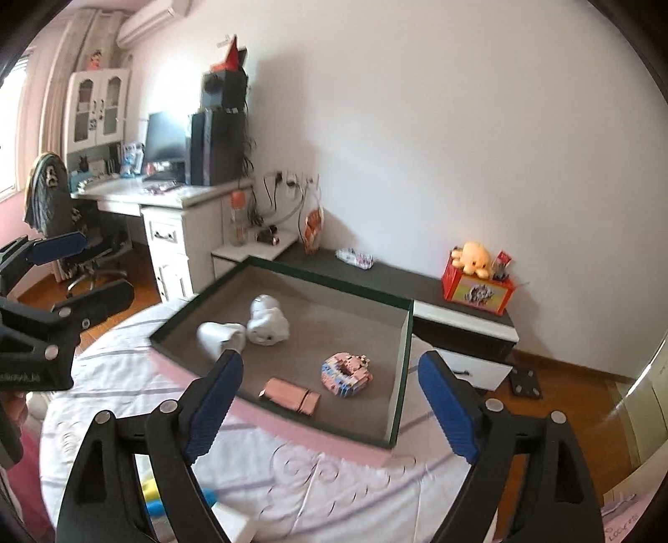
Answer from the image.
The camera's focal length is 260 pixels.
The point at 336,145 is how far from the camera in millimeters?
1104

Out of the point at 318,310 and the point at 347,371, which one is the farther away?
point at 318,310

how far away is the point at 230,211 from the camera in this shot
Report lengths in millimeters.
1142

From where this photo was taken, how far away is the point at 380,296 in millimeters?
380

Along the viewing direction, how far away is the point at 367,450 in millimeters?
189

